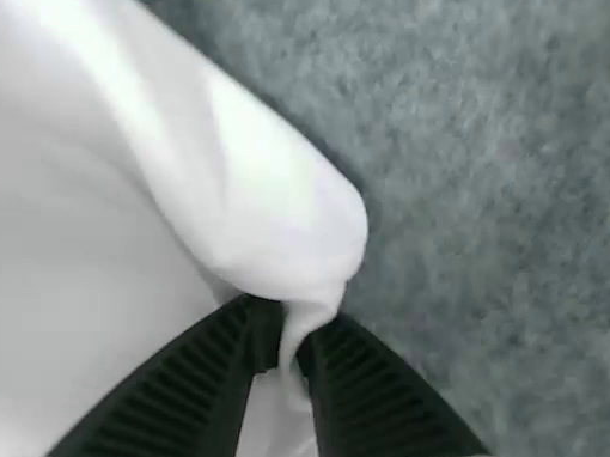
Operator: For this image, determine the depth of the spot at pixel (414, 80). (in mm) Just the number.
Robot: 106
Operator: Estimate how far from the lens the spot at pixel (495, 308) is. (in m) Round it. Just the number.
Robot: 0.12
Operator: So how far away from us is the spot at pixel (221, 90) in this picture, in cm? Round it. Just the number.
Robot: 11
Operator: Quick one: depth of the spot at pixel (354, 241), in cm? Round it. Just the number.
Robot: 11
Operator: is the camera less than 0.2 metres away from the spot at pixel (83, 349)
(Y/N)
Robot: Y
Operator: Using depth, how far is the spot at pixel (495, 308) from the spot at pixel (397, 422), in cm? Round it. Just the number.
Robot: 5
